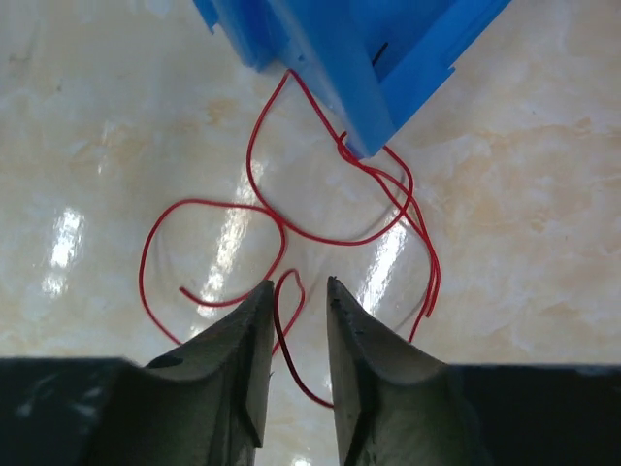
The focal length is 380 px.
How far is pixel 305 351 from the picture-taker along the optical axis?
19.5 centimetres

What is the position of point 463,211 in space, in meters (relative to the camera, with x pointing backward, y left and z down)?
(-0.187, -0.075, -0.012)

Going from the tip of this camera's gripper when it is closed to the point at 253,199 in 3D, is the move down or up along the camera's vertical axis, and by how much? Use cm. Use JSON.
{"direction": "up", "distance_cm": 3.8}

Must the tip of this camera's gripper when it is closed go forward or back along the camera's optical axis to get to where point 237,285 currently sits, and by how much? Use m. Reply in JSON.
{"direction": "forward", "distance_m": 0.041}

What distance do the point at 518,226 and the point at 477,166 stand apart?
0.037 m

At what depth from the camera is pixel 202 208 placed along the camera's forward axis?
184mm

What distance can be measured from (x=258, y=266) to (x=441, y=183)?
3.88 inches

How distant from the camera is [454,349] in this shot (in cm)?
19.7

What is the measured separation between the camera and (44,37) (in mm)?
171

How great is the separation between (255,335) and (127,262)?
0.401 ft

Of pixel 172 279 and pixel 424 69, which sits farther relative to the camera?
pixel 172 279

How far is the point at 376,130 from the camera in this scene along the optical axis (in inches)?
4.66

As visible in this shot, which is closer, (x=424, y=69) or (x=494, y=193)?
(x=424, y=69)

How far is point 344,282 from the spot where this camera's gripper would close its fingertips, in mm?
47

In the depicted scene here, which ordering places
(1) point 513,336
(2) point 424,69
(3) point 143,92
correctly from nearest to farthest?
(2) point 424,69, (3) point 143,92, (1) point 513,336

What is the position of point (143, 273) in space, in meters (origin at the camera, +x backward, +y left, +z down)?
(-0.188, 0.083, 0.018)

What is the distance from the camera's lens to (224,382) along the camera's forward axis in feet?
0.193

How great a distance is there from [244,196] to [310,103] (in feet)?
0.178

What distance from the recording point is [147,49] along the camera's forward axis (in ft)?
0.568

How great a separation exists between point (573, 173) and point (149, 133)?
0.678 feet

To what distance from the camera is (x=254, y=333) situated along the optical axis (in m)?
0.093

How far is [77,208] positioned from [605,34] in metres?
0.264

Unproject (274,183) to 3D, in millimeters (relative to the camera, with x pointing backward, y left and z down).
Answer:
(-183, 17, -25)

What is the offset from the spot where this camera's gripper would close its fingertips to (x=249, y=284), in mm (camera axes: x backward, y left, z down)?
(-41, 26, 4)

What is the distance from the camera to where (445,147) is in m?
0.182

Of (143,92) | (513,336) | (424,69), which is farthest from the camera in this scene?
(513,336)

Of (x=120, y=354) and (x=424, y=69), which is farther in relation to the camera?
(x=120, y=354)
